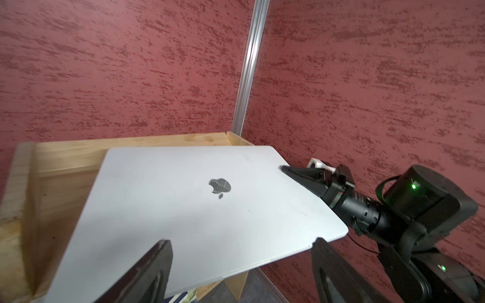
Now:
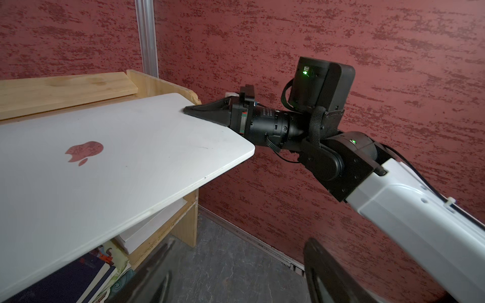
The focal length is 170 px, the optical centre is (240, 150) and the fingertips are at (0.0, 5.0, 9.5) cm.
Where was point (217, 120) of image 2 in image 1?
[312, 189]
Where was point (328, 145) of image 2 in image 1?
[416, 265]
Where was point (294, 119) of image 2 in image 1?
[386, 216]
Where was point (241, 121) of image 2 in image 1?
[334, 197]
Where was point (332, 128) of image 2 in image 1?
[425, 245]
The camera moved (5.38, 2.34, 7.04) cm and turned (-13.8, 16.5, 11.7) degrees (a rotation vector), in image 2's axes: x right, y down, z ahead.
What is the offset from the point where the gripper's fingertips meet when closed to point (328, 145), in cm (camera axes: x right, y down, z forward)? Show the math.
Same point in image 1: (416, 265)
Lens distortion: small, but non-square pixels can throw off triangulation
Depth ≈ 19.2 cm
Right of the camera = (x - centre x) × depth / focal length = (328 - 240) × 19.2 / 170 = 9.9 cm
Down from the camera = (y - centre y) × depth / focal length = (145 - 150) × 19.2 / 170 = -0.6 cm
Offset = (right, down, depth) - fingertips = (9.9, -0.6, 19.2) - (0.0, 5.0, 9.5) = (9.9, -5.6, 9.7) cm
Between the fingers? no
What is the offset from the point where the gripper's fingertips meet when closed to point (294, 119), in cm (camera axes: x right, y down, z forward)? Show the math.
Same point in image 1: (386, 216)
Lens distortion: small, but non-square pixels can throw off triangulation
Depth ≈ 23.7 cm
Right of the camera ≈ 7.4 cm
Down from the camera ≈ -4.0 cm
Offset = (right, down, depth) - fingertips = (7.4, -4.0, 23.7) - (0.0, 5.0, 9.5) = (7.4, -9.0, 14.2) cm
Between the fingers? no
